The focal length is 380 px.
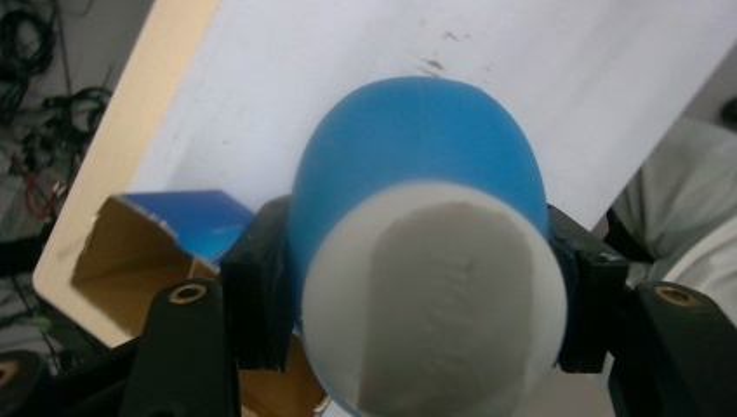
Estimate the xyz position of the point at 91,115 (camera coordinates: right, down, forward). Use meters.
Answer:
(-1.005, -0.338, 1.354)

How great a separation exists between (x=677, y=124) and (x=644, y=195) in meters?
0.100

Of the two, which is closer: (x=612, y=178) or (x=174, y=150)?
(x=612, y=178)

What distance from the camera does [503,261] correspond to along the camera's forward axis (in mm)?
63

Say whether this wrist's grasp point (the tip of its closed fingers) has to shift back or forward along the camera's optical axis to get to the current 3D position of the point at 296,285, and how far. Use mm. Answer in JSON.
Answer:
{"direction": "back", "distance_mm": 30}

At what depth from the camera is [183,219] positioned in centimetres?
34.6

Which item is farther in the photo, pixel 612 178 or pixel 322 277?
pixel 612 178

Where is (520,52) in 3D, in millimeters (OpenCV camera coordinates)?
(161, -165, 397)

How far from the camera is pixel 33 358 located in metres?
0.060

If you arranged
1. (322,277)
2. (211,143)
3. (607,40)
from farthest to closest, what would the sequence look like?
(211,143)
(607,40)
(322,277)

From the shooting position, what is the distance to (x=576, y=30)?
386mm

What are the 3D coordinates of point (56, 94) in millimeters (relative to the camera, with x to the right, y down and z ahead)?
(-1155, -423, 1383)

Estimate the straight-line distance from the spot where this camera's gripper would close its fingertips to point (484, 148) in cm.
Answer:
4.5

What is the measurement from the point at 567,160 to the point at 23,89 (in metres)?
1.839

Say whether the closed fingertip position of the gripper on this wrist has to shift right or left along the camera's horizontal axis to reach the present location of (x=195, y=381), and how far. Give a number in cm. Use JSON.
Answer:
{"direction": "left", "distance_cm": 3.4}

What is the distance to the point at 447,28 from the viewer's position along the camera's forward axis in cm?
40.8

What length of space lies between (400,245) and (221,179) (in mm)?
456

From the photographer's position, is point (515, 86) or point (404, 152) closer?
point (404, 152)

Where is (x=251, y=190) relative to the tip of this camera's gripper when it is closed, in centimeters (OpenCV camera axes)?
(-15.6, -3.1, 35.5)

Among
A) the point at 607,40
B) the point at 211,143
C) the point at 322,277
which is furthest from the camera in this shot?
the point at 211,143

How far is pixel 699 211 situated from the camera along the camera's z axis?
492 mm

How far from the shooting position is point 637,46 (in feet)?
1.239

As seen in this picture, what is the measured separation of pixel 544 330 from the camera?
0.212 ft

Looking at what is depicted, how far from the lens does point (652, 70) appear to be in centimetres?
37.8

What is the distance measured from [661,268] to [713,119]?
63.7cm

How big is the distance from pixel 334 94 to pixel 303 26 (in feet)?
0.285

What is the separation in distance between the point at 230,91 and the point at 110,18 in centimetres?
124.5
